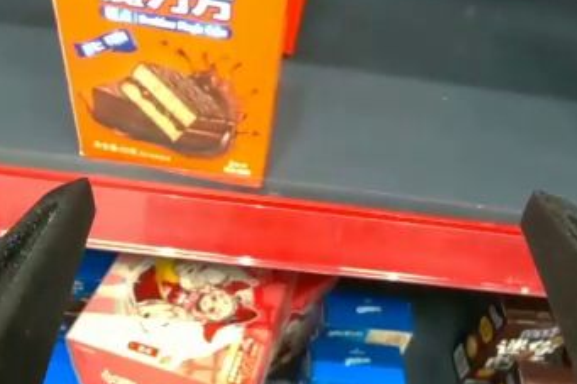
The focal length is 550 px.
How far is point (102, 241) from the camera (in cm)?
31.1
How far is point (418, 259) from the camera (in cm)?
31.5
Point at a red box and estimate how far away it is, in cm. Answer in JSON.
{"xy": [171, 335], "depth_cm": 43.7}
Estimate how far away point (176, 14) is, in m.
0.232
